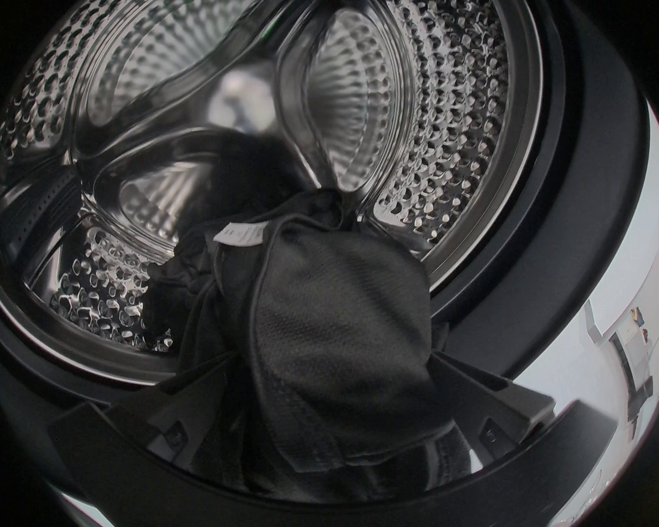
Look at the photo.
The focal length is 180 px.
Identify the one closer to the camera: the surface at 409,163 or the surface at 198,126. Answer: the surface at 198,126
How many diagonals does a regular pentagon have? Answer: A regular pentagon has five diagonals.
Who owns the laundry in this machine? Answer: I can't tell who owns it from the photo.
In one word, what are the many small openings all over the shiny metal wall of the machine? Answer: Holes
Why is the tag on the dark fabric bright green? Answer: It's white, not green.
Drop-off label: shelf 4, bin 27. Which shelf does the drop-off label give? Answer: Shelf 4
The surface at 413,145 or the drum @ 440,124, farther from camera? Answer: the surface at 413,145
